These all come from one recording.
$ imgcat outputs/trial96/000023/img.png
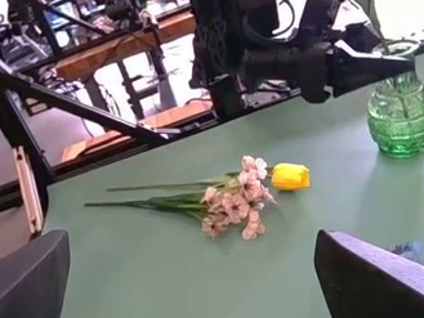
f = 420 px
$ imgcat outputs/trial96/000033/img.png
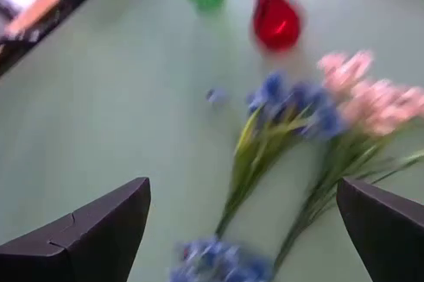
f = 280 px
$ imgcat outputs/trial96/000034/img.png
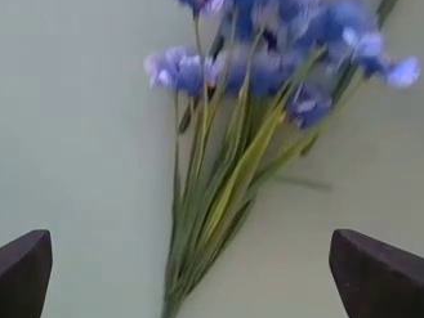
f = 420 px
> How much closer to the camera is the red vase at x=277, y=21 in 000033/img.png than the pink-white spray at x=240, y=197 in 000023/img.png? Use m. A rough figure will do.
0.17 m
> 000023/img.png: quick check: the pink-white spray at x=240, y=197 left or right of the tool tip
Right
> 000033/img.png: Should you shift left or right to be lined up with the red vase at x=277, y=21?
Right
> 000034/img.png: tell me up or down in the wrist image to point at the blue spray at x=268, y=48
Up
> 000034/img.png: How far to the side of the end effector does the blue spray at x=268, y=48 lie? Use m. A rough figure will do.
Right 0.04 m
